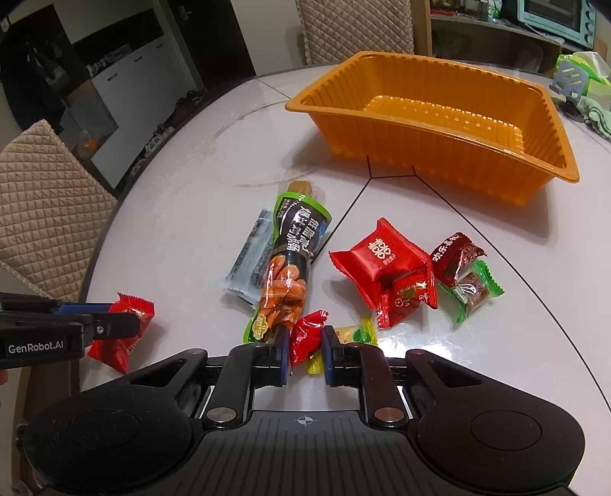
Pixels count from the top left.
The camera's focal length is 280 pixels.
Q: What's nearer the camera in this picture, the empty orange ribbed plastic tray seen at column 432, row 152 or the green-edged sweet seen at column 471, row 292?
A: the green-edged sweet
Q: Any idea how far the small red twisted candy wrapper seen at column 305, row 336 is from pixel column 290, row 401?
A: roughly 6 cm
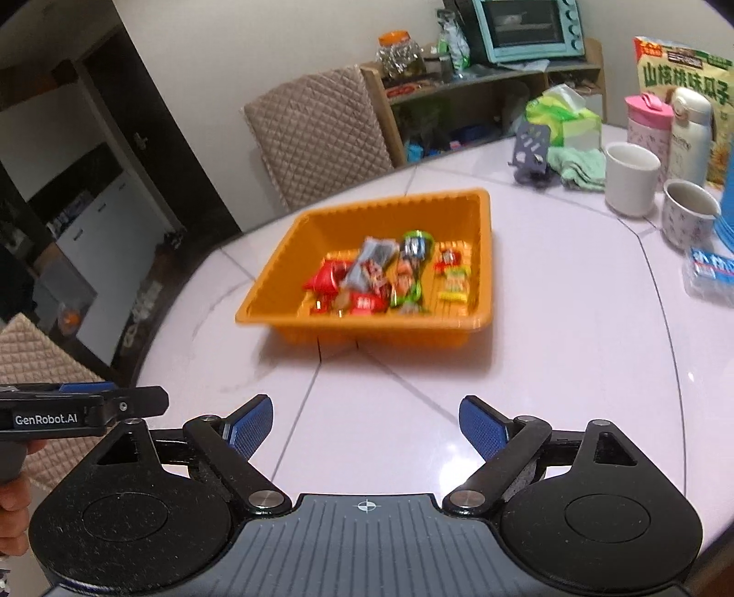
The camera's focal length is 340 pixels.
Q: What's nearer the camera in this picture, pixel column 313, row 483 or the orange lid seen at column 394, row 36?
A: pixel column 313, row 483
Q: Any idea how far pixel column 450, row 71 is from the orange lid seen at column 394, row 36?
A: roughly 27 cm
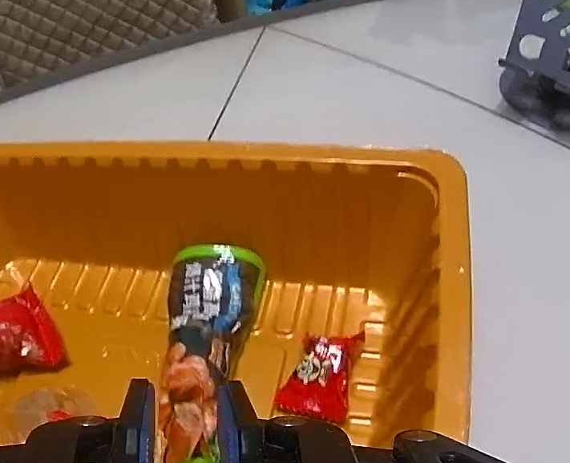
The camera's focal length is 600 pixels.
Q: Any idea how far the orange tray seen at column 187, row 170 is from pixel column 384, row 23?
A: roughly 28 cm
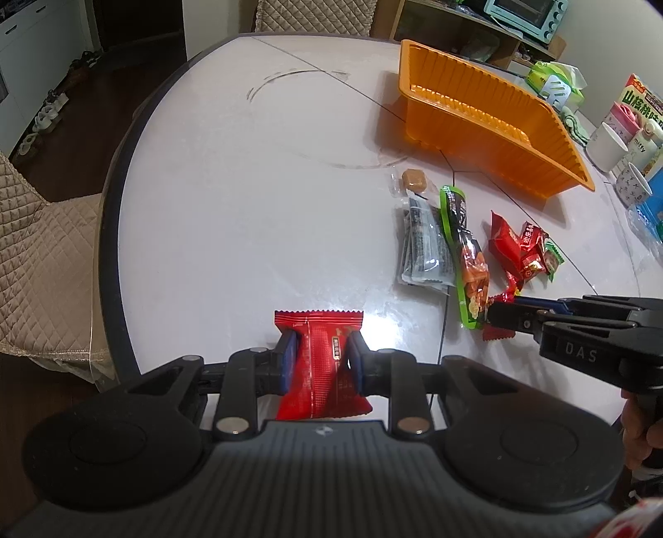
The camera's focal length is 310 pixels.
Q: Any idea how far the flat red crimped-edge snack packet seen at column 319, row 351 is from pixel column 473, row 301?
A: roughly 13 cm
